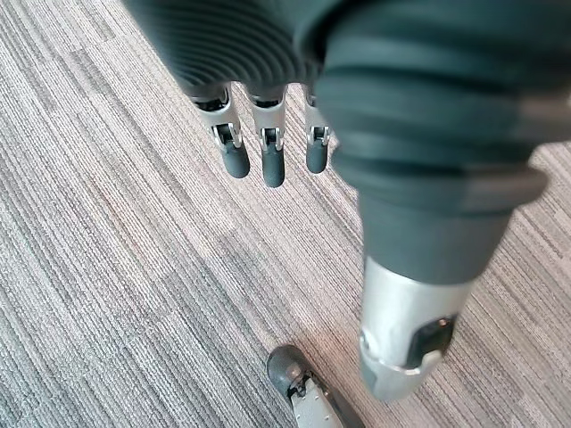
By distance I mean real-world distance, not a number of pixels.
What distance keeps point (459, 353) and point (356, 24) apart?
52.6 cm

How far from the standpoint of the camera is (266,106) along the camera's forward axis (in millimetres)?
120

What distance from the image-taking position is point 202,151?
1.544 ft

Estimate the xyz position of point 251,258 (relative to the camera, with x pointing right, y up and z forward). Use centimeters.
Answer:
(-6.7, -5.9, 43.5)

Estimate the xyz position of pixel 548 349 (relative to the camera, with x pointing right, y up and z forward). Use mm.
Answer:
(441, -219, 456)

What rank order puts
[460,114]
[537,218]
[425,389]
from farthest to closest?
[537,218] → [425,389] → [460,114]

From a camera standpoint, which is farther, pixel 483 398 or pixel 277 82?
pixel 483 398

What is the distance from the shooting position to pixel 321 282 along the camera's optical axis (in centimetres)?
43.7

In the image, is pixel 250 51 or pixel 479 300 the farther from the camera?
pixel 479 300

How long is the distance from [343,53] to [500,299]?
0.567m

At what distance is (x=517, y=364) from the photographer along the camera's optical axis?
0.441 metres

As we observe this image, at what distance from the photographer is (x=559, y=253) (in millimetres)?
513

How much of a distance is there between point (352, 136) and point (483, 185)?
26 millimetres

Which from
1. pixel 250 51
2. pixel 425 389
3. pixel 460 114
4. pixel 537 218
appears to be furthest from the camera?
pixel 537 218

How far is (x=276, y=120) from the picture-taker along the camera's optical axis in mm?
134

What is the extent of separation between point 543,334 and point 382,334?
595 millimetres

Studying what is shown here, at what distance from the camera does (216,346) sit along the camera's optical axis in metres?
0.397

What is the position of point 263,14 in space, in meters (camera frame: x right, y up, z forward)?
(-0.006, 0.045, 0.059)

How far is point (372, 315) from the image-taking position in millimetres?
69

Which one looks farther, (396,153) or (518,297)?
(518,297)

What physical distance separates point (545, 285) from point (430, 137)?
0.633m

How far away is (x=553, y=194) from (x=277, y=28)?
2.424ft

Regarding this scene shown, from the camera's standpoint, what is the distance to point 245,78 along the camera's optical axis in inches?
3.19
